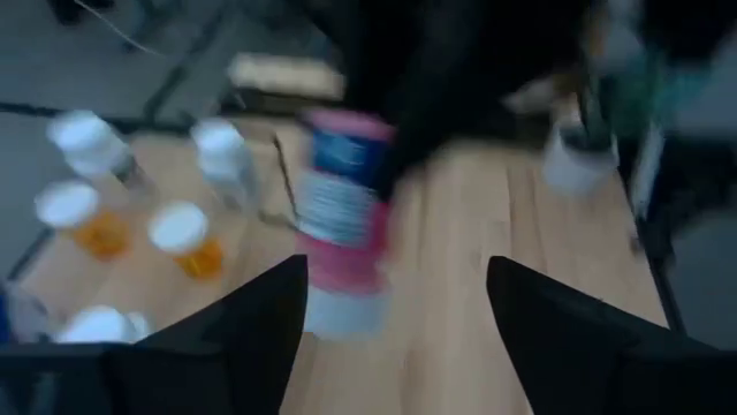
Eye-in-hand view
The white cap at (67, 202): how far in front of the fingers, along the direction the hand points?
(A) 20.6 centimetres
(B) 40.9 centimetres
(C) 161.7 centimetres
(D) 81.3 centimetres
A

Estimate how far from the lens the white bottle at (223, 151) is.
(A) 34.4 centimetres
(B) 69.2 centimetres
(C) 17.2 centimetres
A

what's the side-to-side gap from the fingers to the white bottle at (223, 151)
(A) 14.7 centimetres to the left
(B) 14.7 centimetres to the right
A

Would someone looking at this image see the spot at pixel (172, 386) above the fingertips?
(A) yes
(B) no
B

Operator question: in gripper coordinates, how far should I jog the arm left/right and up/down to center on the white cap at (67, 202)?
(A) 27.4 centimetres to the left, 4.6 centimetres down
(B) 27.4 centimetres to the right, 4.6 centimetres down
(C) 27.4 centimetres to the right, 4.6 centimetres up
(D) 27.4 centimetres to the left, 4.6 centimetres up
A

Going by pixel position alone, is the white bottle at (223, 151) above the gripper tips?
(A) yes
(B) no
A

